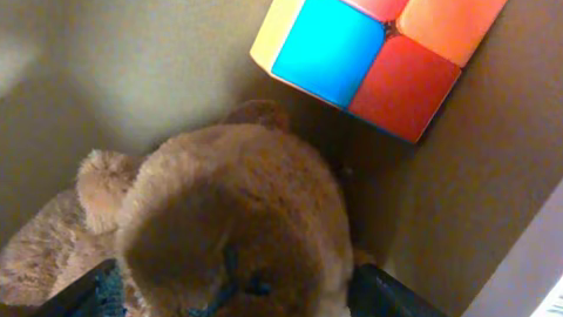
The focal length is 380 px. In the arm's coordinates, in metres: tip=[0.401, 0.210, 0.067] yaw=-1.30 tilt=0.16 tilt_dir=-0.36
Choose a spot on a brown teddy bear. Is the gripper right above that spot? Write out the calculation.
Brown teddy bear: pixel (222, 224)
Going straight down, the gripper lands at: (240, 280)
Offset right in the picture ≈ -0.005 m
Offset up in the picture ≈ 0.020 m
Picture right, in the arm's axes = (cos(yaw), sin(yaw)) = (cos(-1.30), sin(-1.30)) = (0.267, -0.964)
Picture up, in the arm's axes = (-sin(yaw), cos(yaw)) = (0.964, 0.267)
Move = offset right × picture right + offset up × picture up = -0.005 × (0.267, -0.964) + 0.020 × (0.964, 0.267) = (0.018, 0.010) m
Target = tip + move = (0.401, 0.210) + (0.018, 0.010) = (0.419, 0.220) m
Distance to move = √(0.018² + 0.010²) = 0.021 m
Lined up (within 0.02 m)? 0.021 ≥ 0.02, so no
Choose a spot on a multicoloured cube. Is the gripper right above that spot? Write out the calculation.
Multicoloured cube: pixel (386, 31)
Going straight down, the gripper lands at: (240, 280)
Offset right in the picture ≈ 0.039 m
Offset up in the picture ≈ 0.060 m
Picture right, in the arm's axes = (cos(yaw), sin(yaw)) = (cos(-1.30), sin(-1.30)) = (0.267, -0.964)
Picture up, in the arm's axes = (-sin(yaw), cos(yaw)) = (0.964, 0.267)
Move = offset right × picture right + offset up × picture up = 0.039 × (0.267, -0.964) + 0.060 × (0.964, 0.267) = (0.068, -0.022) m
Target = tip + move = (0.401, 0.210) + (0.068, -0.022) = (0.469, 0.188) m
Distance to move = √(0.068² + (-0.022)²) = 0.071 m
Lined up (within 0.02 m)? 0.071 ≥ 0.02, so no
